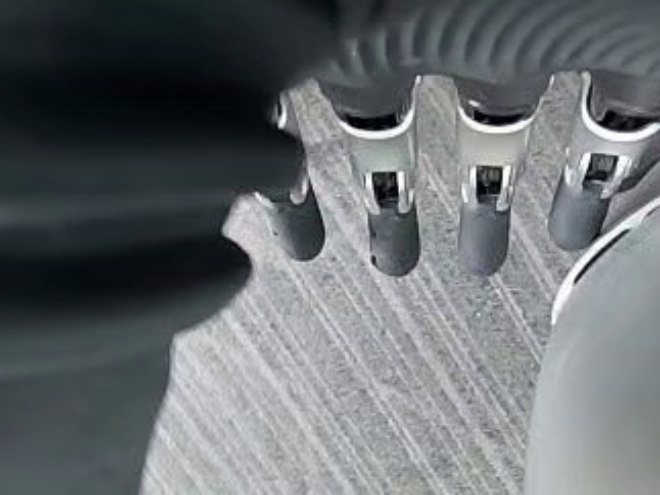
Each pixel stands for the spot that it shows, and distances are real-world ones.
> Estimate the distance that separates the spot at [131, 446] and the spot at [401, 201]. No need to be exact.
12 centimetres
> Which is at less depth: the spot at [477, 150] or the spot at [354, 68]?
The spot at [354, 68]
> How far do you reckon the spot at [477, 150] is from the spot at [303, 313]? No need to be exact.
60 centimetres
> depth of the spot at [464, 381]
No need to be exact.
68 centimetres
> Order the spot at [401, 201] and the spot at [131, 446] by distance to the camera: which is closest?
The spot at [131, 446]
> How far away from the viewer does the spot at [123, 371] sit? No need to be exact.
7 centimetres
> Find the distance between the spot at [303, 313] and the camera. No need to be exact.
75 centimetres
> Find the real distance, not the image one, between the spot at [354, 68] and the spot at [464, 381]. No need to be exact.
63 centimetres
